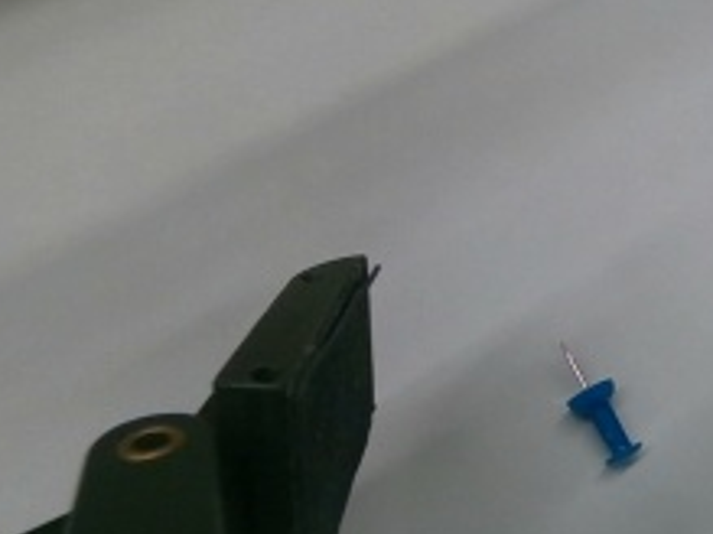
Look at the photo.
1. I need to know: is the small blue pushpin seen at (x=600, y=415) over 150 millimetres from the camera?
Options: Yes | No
No
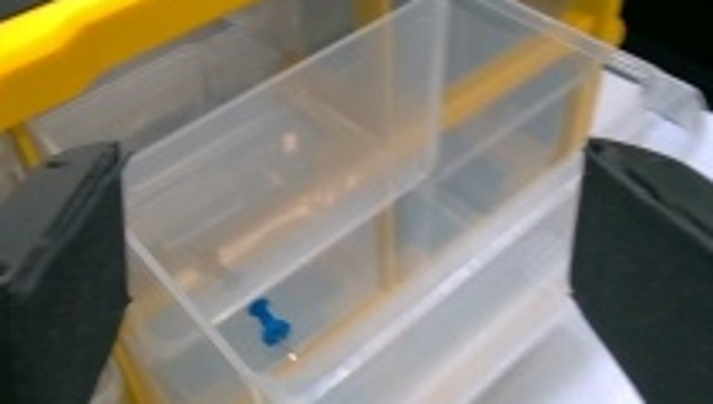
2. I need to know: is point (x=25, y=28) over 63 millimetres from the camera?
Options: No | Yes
Yes
